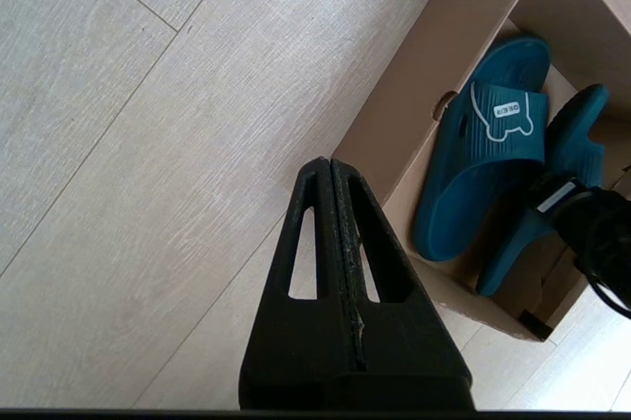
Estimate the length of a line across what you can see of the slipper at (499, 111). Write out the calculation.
Actual size ≈ 24.7 cm
Edge pixels: (463, 250), (519, 36)
Size in pixels = √((519 − 463)² + (250 − 36)²) = 221 px
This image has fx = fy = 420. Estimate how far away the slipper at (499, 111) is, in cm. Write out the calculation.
Depth = focal length × actual size ÷ size in pixels = 420 × 24.7 ÷ 221 = 46.9 cm
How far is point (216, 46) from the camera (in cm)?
37.3
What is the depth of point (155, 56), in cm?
35.9
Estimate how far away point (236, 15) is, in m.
0.369
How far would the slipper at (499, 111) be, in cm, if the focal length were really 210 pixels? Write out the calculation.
Depth = focal length × actual size ÷ size in pixels = 210 × 24.7 ÷ 221 = 23.5 cm
